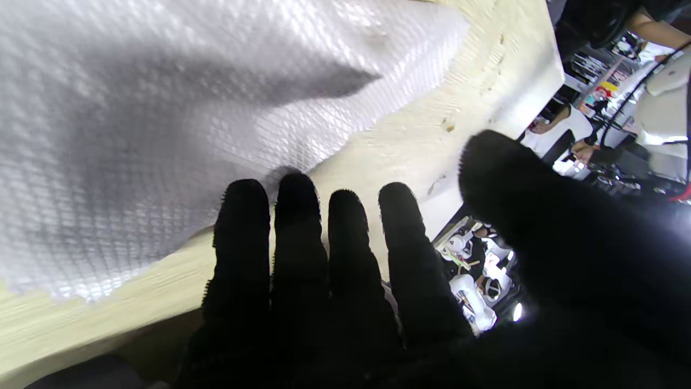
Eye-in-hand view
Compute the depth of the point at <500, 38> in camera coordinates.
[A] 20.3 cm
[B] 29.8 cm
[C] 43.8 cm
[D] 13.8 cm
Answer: [B] 29.8 cm
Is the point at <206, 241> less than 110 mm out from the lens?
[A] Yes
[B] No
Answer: [B] No
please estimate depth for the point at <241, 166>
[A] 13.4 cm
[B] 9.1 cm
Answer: [A] 13.4 cm
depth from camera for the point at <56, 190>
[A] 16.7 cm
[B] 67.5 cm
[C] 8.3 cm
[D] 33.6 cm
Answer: [C] 8.3 cm
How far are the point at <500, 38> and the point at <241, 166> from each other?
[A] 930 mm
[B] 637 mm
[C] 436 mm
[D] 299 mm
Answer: [D] 299 mm
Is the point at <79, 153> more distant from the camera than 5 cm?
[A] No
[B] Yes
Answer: [B] Yes
